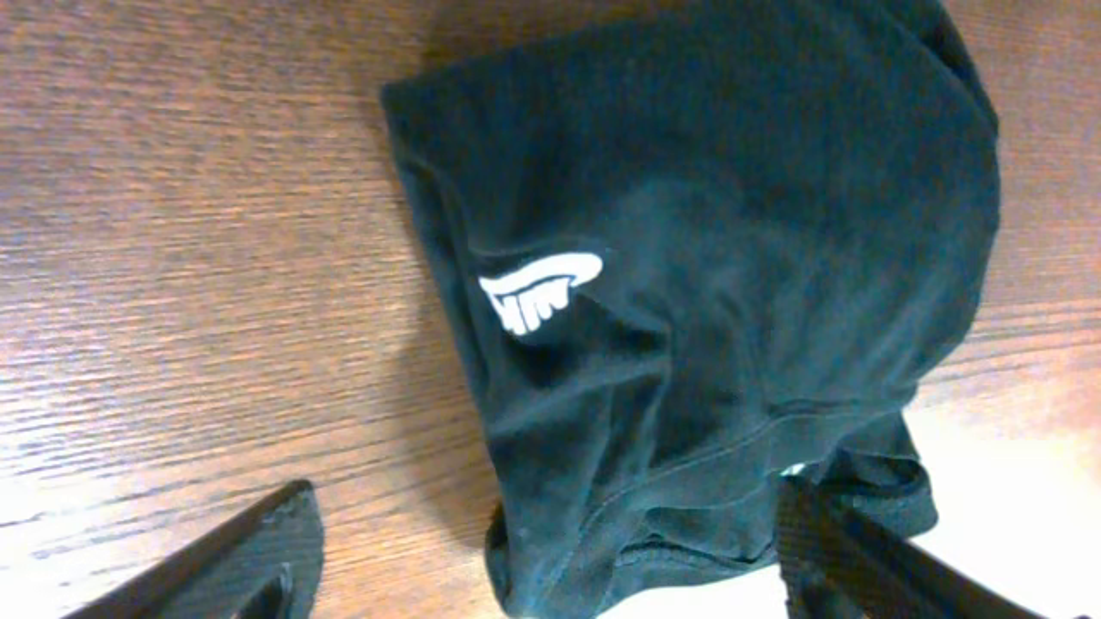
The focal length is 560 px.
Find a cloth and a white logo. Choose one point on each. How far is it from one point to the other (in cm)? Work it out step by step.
Cloth: pixel (697, 174), depth: about 11.9 cm
White logo: pixel (528, 293), depth: about 12.1 cm
Offset across the image: about 4.4 cm
Depth offset = 12.1 - 11.9 = 0.2 cm
Distance = sqrt(offset across the image^2 + depth offset^2) = sqrt(4.4^2 + 0.2^2) = 4.4 cm
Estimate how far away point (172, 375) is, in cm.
12.8
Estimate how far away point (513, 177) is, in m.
0.109
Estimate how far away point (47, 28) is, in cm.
9.8
